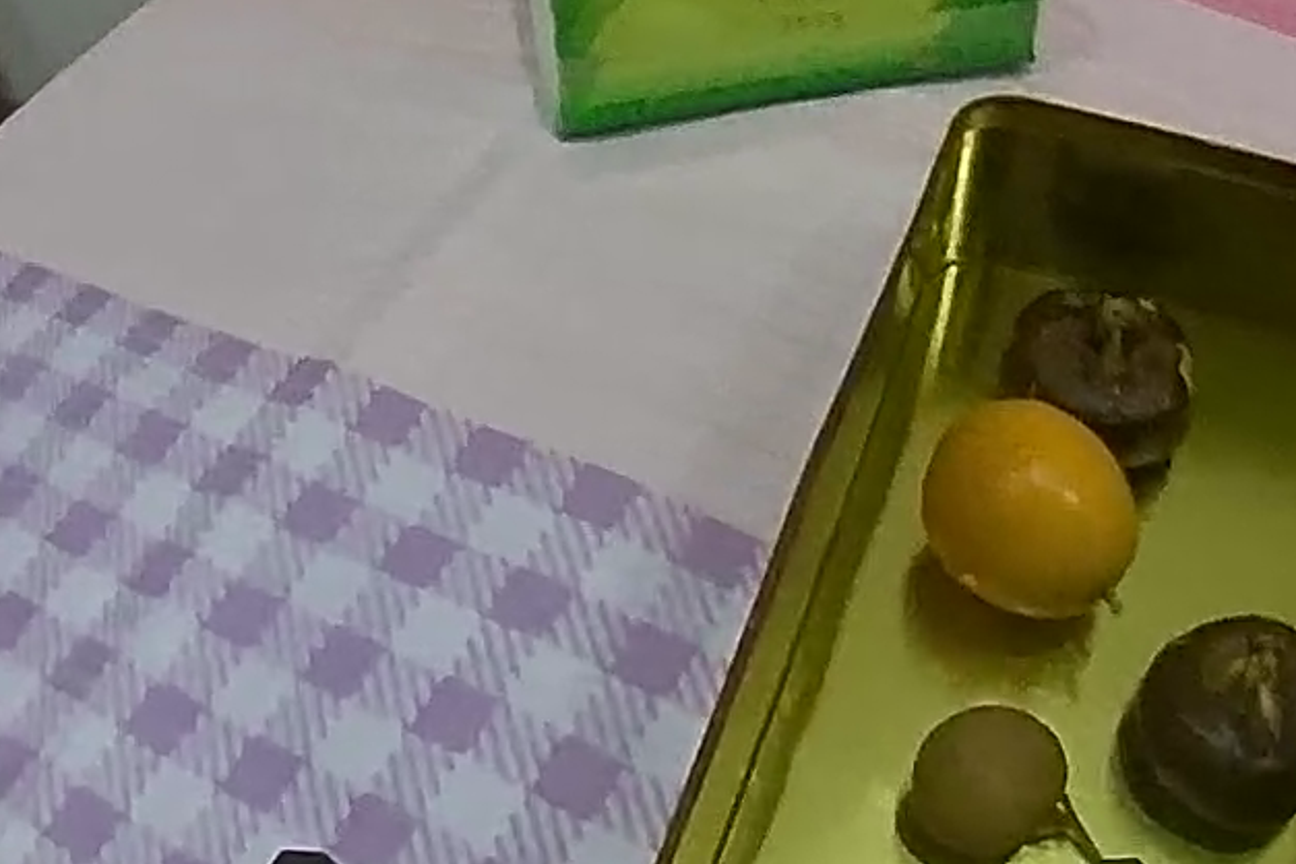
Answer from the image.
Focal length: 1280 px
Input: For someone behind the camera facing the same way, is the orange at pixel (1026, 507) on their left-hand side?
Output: No
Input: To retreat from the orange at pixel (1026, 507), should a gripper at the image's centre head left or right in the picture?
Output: Left
